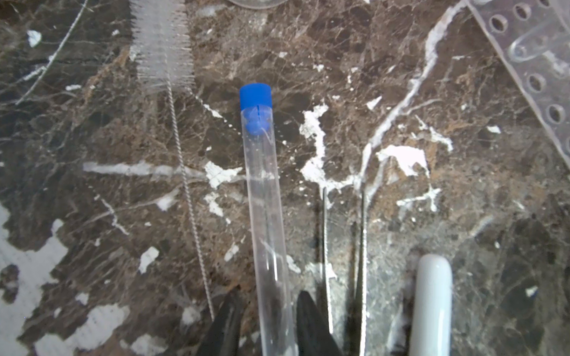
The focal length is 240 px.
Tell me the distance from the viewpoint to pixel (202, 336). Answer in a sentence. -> Along the camera's viewing axis, pixel (202, 336) is 4.1 inches out.
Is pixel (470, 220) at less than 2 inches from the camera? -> No.
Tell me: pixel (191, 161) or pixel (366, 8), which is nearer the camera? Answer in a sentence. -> Comparing how far pixel (191, 161) and pixel (366, 8) are from the camera, the nearer is pixel (191, 161).
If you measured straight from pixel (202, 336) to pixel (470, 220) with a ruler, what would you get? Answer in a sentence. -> Going straight from pixel (202, 336) to pixel (470, 220) covers 5.7 inches.
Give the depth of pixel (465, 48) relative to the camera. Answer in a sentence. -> The camera's distance to pixel (465, 48) comes out to 5.7 inches.
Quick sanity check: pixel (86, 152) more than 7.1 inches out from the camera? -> No.
